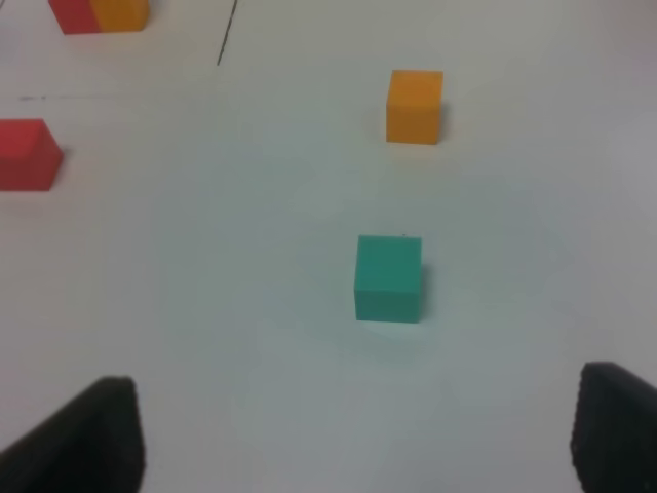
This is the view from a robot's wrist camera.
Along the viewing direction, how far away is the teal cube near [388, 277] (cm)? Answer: 38.7 centimeters
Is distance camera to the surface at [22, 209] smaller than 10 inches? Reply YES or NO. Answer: NO
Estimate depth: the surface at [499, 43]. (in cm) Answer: 57.9 centimeters
